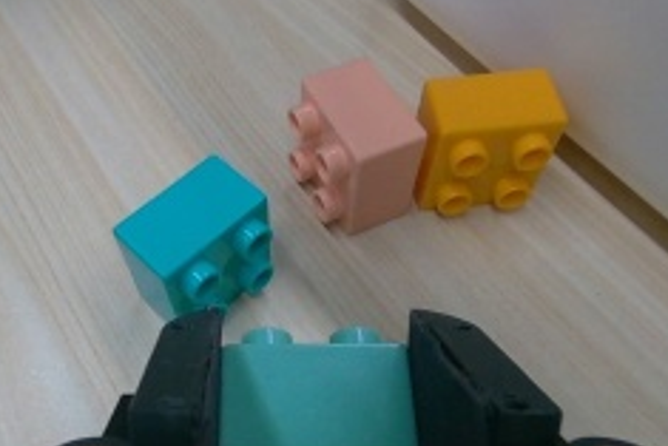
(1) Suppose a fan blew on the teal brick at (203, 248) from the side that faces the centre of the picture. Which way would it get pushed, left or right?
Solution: Left
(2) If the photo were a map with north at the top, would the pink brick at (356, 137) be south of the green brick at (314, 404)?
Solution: No
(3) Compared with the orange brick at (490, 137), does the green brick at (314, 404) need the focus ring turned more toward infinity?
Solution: No
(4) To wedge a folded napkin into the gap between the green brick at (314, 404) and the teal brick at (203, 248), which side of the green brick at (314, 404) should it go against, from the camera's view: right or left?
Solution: Left
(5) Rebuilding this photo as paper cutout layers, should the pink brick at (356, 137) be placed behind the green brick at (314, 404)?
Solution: Yes
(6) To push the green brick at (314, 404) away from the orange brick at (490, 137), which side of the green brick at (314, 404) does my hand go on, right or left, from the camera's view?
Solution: Right
